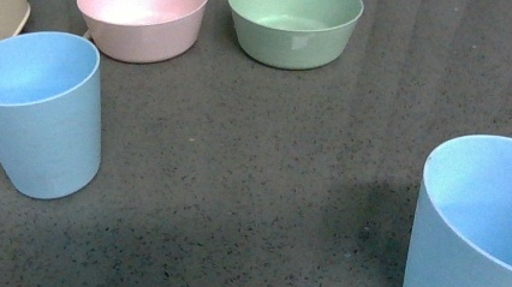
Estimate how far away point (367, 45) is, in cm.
45.2
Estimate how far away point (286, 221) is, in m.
0.278
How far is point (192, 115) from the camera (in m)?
0.359
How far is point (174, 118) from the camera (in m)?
0.360
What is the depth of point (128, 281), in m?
0.246
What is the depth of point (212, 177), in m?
0.308
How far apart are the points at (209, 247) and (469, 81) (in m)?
0.279
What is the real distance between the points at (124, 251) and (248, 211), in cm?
7.7
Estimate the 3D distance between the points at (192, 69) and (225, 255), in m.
0.186
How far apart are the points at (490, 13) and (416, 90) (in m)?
0.196
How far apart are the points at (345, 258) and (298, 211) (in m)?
0.038
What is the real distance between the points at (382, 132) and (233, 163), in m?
0.116
